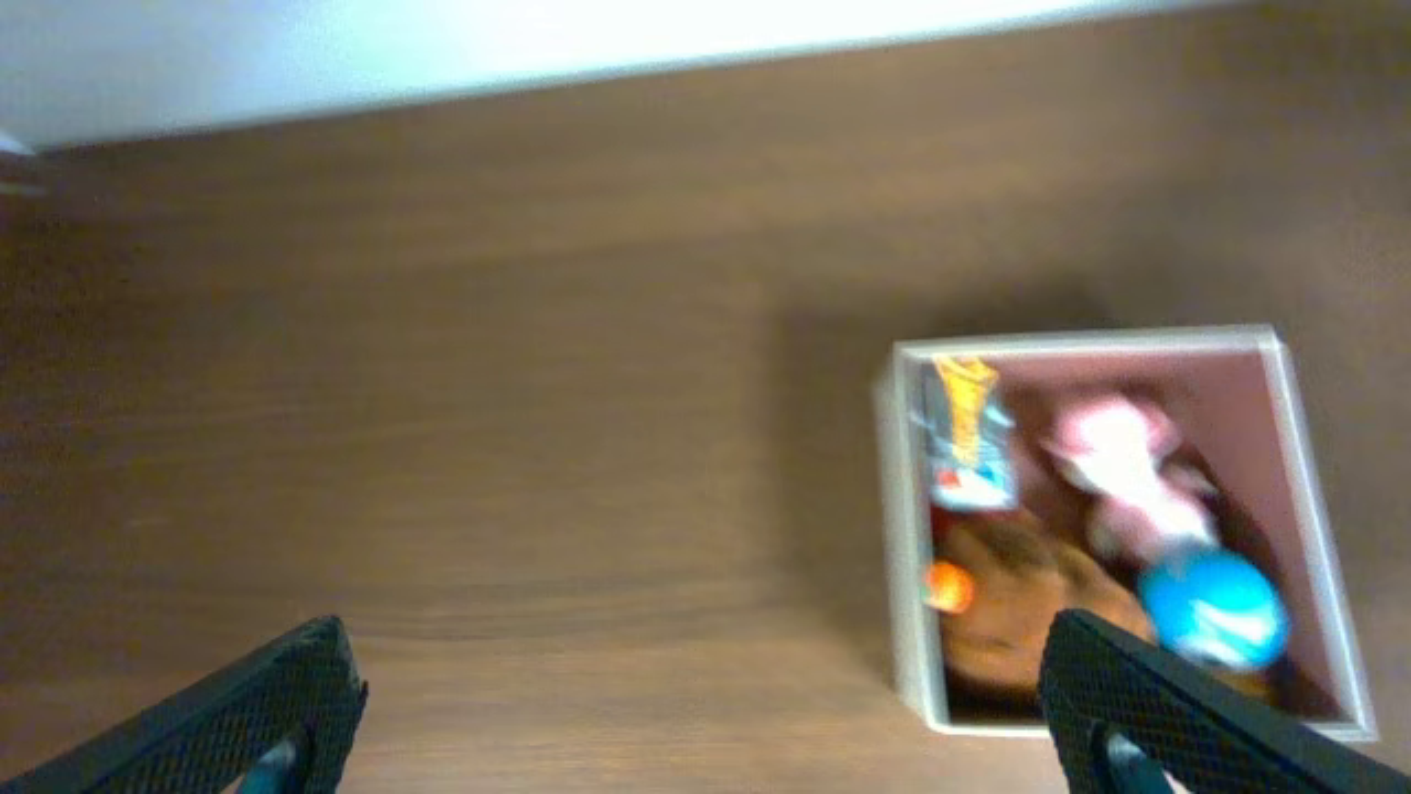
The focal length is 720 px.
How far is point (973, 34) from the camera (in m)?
0.526
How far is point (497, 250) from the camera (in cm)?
51.5
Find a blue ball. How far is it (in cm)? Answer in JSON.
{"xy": [1213, 603], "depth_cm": 34.4}
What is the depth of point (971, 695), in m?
0.361
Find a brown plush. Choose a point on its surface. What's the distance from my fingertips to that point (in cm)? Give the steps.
Where the fingertips would meet: at (701, 652), depth ≈ 9.5 cm
Brown plush: at (1037, 576), depth ≈ 35.9 cm
Ahead = object depth - fingertip depth = 35.9 - 9.5 = 26.4 cm
Right of the fingertips ≈ 16.7 cm
Down from the fingertips ≈ 5.6 cm
Straight-line distance = sqrt(ahead^2 + right^2 + down^2) = sqrt(26.4^2 + 16.7^2 + 5.6^2) = 31.7 cm
